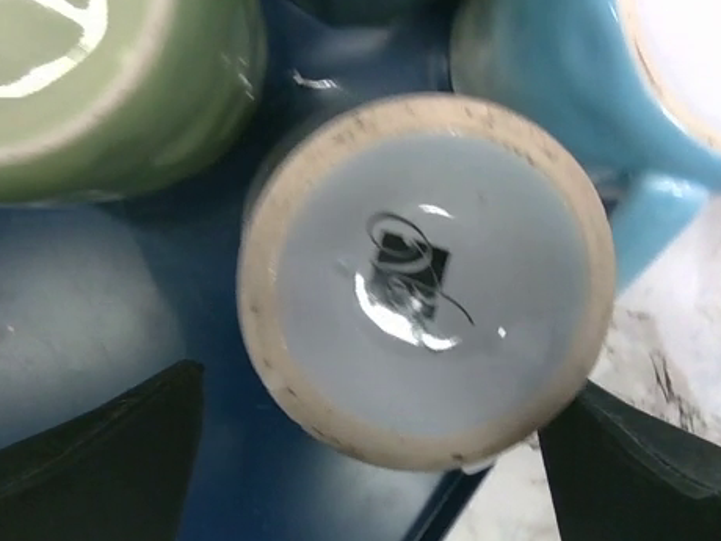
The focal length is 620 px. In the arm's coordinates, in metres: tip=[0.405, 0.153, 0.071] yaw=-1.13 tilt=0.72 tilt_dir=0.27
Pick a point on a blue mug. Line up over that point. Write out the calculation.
Blue mug: pixel (702, 55)
Going straight down, the gripper lands at: (366, 374)
Offset right in the image ≈ 0.058 m
Offset up in the image ≈ 0.068 m
Image right, in the arm's axes = (cos(yaw), sin(yaw)) = (cos(-1.13), sin(-1.13)) = (0.427, -0.904)
Image up, in the arm's axes = (-sin(yaw), cos(yaw)) = (0.904, 0.427)
Move = offset right · image right + offset up · image up = 0.058 · (0.427, -0.904) + 0.068 · (0.904, 0.427) = (0.086, -0.023) m
Target = tip + move = (0.405, 0.153) + (0.086, -0.023) = (0.491, 0.130) m
Length of the move = √(0.086² + (-0.023)²) = 0.089 m
Lined up before the move (within 0.02 m)? 0.089 ≥ 0.02, so no
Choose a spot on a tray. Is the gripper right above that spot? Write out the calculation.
Tray: pixel (27, 314)
Going straight down, the gripper lands at: (366, 374)
Offset right in the image ≈ -0.099 m
Offset up in the image ≈ 0.009 m
Image right, in the arm's axes = (cos(yaw), sin(yaw)) = (cos(-1.13), sin(-1.13)) = (0.427, -0.904)
Image up, in the arm's axes = (-sin(yaw), cos(yaw)) = (0.904, 0.427)
Move = offset right · image right + offset up · image up = -0.099 · (0.427, -0.904) + 0.009 · (0.904, 0.427) = (-0.034, 0.093) m
Target = tip + move = (0.405, 0.153) + (-0.034, 0.093) = (0.371, 0.246) m
Length of the move = √((-0.034)² + 0.093²) = 0.099 m
Lined up (within 0.02 m)? 0.099 ≥ 0.02, so no
